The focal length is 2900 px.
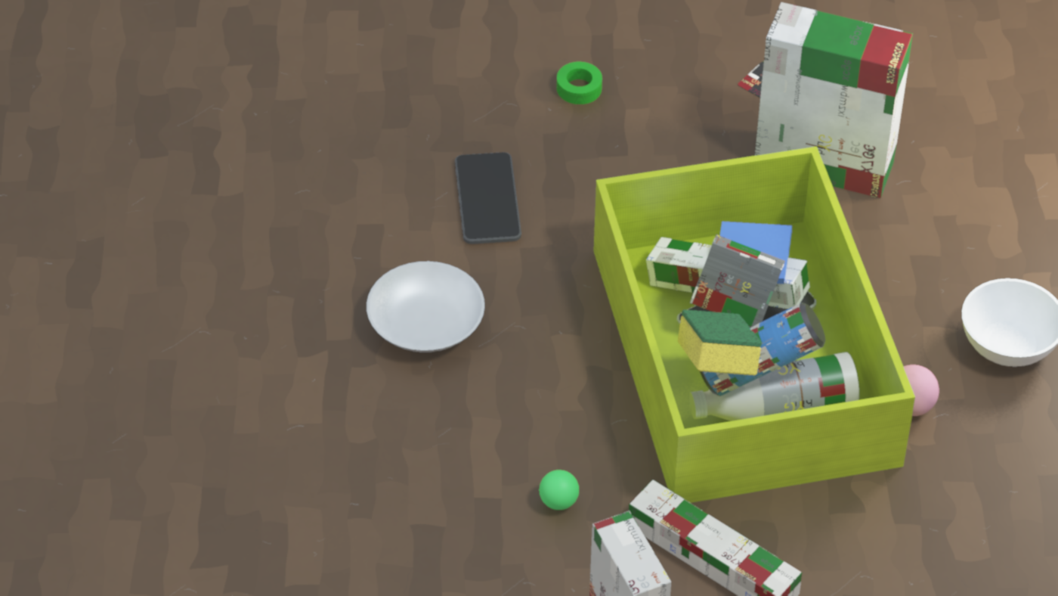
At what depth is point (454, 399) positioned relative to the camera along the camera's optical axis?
3239 millimetres

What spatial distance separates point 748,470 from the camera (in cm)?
312.7

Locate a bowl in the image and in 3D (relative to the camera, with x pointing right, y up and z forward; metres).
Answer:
(425, 306), at (-0.118, -0.010, 3.325)

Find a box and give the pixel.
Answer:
(711, 545)

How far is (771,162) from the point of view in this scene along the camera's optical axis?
3.328 meters

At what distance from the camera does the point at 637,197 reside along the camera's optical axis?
10.905 feet

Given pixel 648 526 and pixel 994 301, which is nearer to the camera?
pixel 648 526

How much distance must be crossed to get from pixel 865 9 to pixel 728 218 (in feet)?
1.427

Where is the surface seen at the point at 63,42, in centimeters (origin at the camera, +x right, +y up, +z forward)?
(-57.9, 31.7, 361.2)

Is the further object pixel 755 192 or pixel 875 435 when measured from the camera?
pixel 755 192

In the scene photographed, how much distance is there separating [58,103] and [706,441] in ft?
3.200

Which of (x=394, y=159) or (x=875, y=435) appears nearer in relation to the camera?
(x=875, y=435)

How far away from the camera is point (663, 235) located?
11.097 feet

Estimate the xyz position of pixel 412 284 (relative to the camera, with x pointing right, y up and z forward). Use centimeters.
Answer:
(-13.3, 1.6, 333.7)

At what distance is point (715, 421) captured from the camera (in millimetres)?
3218

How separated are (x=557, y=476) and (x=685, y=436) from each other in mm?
154

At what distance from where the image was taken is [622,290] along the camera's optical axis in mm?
3245

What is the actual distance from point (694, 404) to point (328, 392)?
411 millimetres

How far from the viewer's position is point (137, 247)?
3.386 metres
